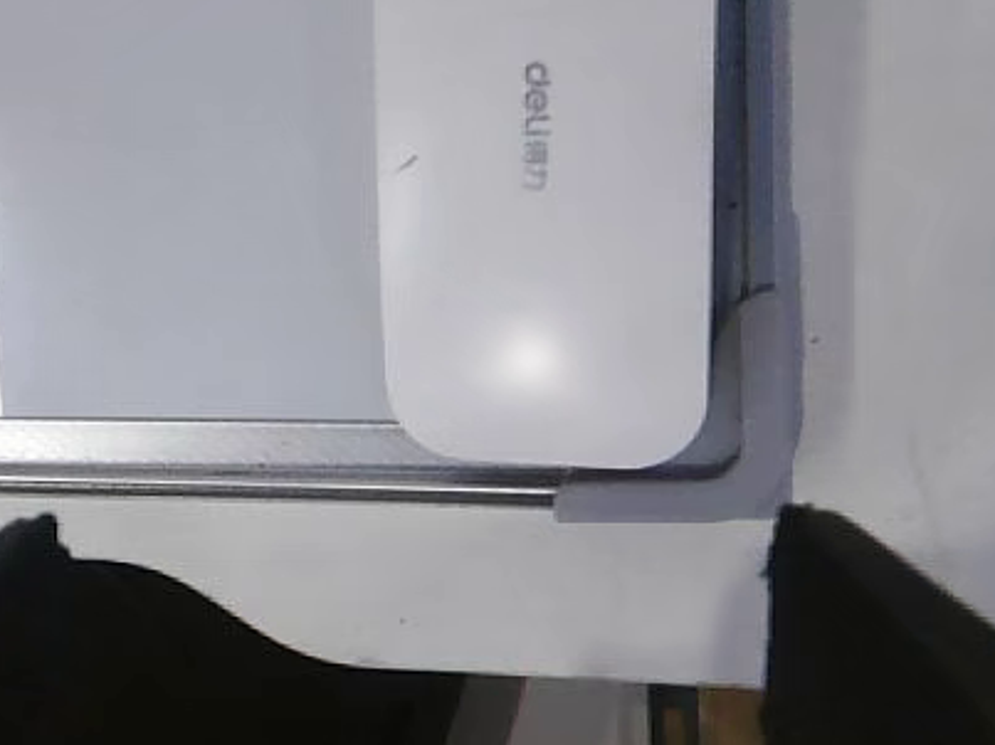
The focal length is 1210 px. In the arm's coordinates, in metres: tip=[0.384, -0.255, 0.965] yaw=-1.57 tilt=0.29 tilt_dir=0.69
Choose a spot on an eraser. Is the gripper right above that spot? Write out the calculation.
Eraser: at (549, 134)
Where the gripper would land: (511, 355)
Offset right in the picture ≈ 0.007 m
Offset up in the picture ≈ 0.041 m
Picture right, in the arm's axes = (cos(yaw), sin(yaw)) = (cos(-1.57), sin(-1.57)) = (0.001, -1.000)
Picture up, in the arm's axes = (-sin(yaw), cos(yaw)) = (1.000, 0.001)
Move = offset right · picture right + offset up · picture up = 0.007 · (0.001, -1.000) + 0.041 · (1.000, 0.001) = (0.041, -0.007) m
Target = tip + move = (0.384, -0.255) + (0.041, -0.007) = (0.425, -0.262) m
Distance to move = √(0.041² + (-0.007)²) = 0.042 m
Lined up (within 0.02 m)? 0.042 ≥ 0.02, so no
